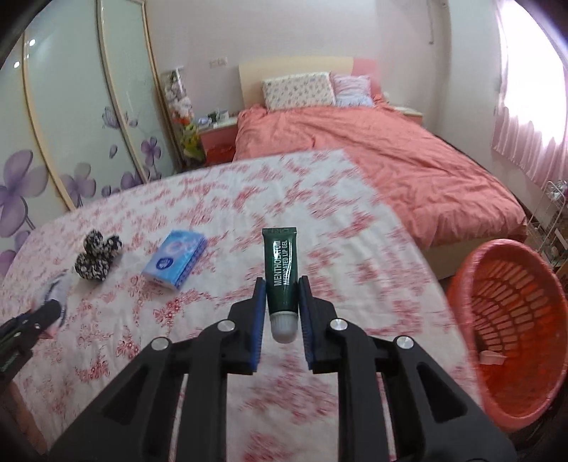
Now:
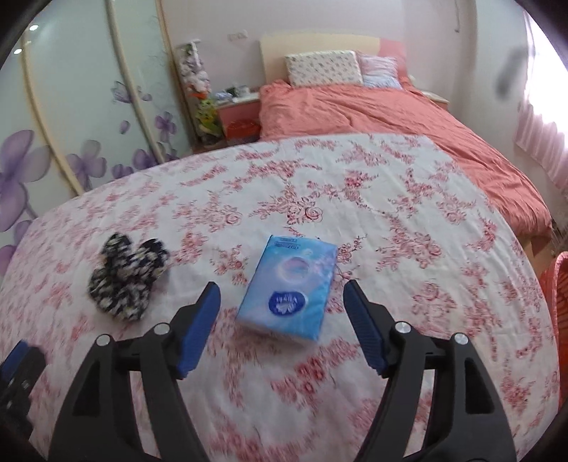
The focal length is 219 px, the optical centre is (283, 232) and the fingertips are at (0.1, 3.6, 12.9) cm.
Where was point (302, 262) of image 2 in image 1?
[179, 243]
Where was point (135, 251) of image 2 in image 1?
[103, 240]
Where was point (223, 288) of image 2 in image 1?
[146, 262]
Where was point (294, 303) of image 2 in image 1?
[167, 263]
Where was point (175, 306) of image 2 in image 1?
[121, 273]
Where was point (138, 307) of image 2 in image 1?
[101, 272]
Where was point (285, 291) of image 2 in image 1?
[166, 257]
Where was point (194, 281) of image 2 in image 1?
[133, 259]
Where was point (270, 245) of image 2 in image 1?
[169, 235]
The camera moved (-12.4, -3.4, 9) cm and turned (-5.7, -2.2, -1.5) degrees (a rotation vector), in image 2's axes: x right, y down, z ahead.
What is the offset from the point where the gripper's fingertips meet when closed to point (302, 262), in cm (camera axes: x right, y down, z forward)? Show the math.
In image 1: (179, 243)
Lens distortion: too large to triangulate
Estimated depth ≈ 15.0 cm
Right of the camera = (x − centre x) × depth / focal length = (302 − 283) × 15.0 / 219 = 1.3 cm
Down from the camera = (y − centre y) × depth / focal length = (262 − 232) × 15.0 / 219 = 2.1 cm
Offset = (right, down, depth) − fingertips = (1.3, 2.1, 15.0) − (0.1, 3.6, 12.9) = (1.2, -1.5, 2.1) cm
Is that point where the fingertips would close? no
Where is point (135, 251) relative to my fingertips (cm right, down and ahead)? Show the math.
In image 1: (103, 240)
Lens distortion: significant, but it mostly cancels in the depth
Corrected for the turn = (103, 240) rotated by (5.7, 2.2, 1.5) degrees = (116, 214)
Parallax in y = 214 − 251 = -37 px
Pixels from centre = 214 − 232 = -18 px
Depth = (focal length × move down − pixels from centre × move ahead) / parallax = (219 × (-3.4) − (-18) × 9) / (-37) = (-744.6 − (-162)) / (-37) = -582.6 / (-37) = 15.7 cm
Right of the camera ≈ -12.7 cm
Down from the camera ≈ 1.7 cm
Offset = (right, down, depth) − fingertips = (-12.7, 1.7, 15.7) − (0.1, 3.6, 12.9) = (-12.8, -1.9, 2.8) cm
Is that point where the fingertips would close? no
